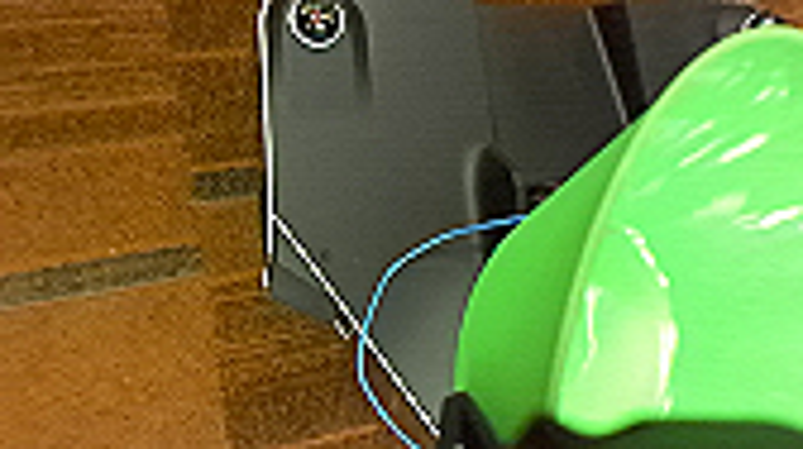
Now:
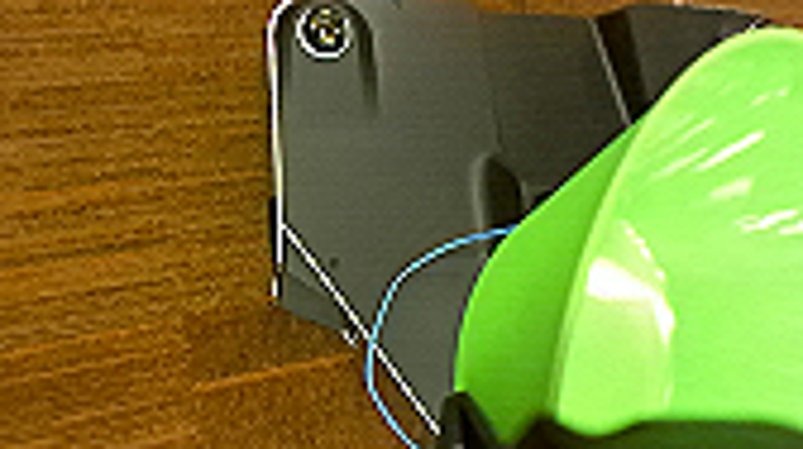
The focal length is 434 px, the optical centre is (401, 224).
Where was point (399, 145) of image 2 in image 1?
[391, 135]
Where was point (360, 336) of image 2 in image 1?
[351, 327]
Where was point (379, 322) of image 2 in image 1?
[370, 313]
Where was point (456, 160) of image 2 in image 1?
[449, 150]
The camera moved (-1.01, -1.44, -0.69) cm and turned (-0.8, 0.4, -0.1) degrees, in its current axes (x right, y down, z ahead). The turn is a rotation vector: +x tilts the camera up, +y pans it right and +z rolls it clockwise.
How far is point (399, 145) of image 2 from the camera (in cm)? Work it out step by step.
Same point in image 1: (391, 135)
Lens distortion: small
With the camera's turn undone = (391, 135) rotated by (0.8, -0.4, 0.1) degrees = (388, 129)
Parallax in y = 129 - 145 = -16 px
Pixels from centre = 129 - 224 = -95 px
Depth = (focal length * move down - pixels from centre * move ahead) / parallax = (434 * (-1.44) - (-95) * (-0.69)) / (-16) = (-624.96 - 65.55) / (-16) = -690.51 / (-16) = 43.2 cm
